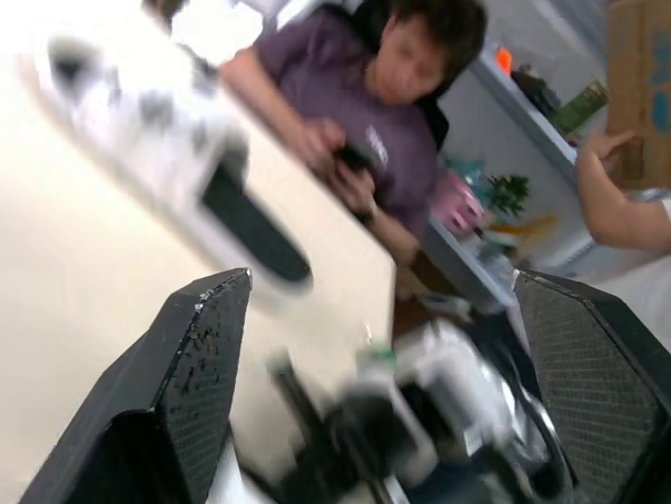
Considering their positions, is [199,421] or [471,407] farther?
[471,407]

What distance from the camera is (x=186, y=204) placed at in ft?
1.075

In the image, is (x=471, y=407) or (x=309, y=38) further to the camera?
(x=309, y=38)

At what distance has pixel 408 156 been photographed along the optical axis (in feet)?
3.629

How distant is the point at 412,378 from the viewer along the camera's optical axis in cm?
20.6

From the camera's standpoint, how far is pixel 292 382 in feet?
0.812

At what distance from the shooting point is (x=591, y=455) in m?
0.074

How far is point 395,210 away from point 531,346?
105.8 centimetres

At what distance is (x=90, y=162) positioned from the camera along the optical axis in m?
0.297

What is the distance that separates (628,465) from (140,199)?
312 mm

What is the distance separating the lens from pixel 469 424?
18.5cm

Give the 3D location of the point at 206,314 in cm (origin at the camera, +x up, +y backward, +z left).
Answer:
(-1.1, -7.6, 2.2)

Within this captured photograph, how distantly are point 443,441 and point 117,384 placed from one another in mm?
183

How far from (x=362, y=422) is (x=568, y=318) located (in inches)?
6.09

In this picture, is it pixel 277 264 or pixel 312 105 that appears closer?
pixel 277 264

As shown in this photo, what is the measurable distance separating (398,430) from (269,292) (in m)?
0.168

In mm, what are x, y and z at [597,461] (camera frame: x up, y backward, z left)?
(-35, -72, -44)

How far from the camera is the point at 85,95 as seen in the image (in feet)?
1.053

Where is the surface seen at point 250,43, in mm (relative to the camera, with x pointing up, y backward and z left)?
(484, -1020, 197)

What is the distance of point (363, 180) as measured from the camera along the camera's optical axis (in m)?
0.889

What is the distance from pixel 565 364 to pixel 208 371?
0.066 meters

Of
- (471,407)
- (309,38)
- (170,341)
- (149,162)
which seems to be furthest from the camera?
(309,38)

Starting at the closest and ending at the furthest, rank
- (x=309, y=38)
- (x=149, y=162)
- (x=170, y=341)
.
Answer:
(x=170, y=341) → (x=149, y=162) → (x=309, y=38)
